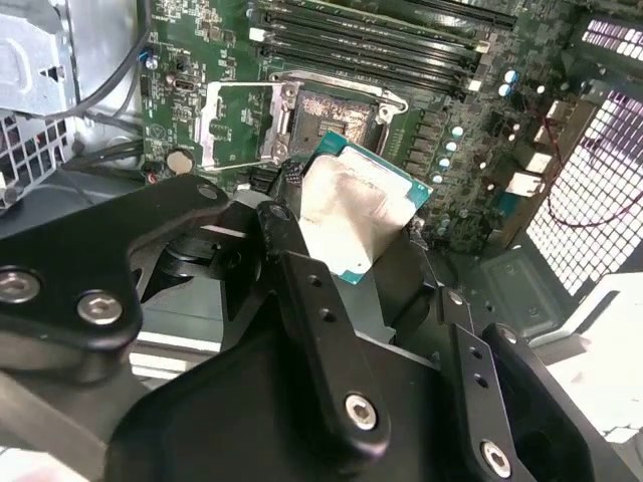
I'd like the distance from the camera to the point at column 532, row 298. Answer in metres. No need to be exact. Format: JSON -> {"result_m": 0.27}
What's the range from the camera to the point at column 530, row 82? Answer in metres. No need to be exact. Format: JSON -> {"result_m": 0.28}
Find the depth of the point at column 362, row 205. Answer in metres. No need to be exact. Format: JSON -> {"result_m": 0.14}
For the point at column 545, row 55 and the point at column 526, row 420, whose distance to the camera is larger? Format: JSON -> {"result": "point at column 545, row 55"}
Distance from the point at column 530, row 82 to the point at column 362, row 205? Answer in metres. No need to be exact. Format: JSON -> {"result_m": 0.22}
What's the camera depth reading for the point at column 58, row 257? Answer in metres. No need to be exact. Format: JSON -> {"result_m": 0.06}
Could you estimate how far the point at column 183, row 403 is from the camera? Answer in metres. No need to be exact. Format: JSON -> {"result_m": 0.06}
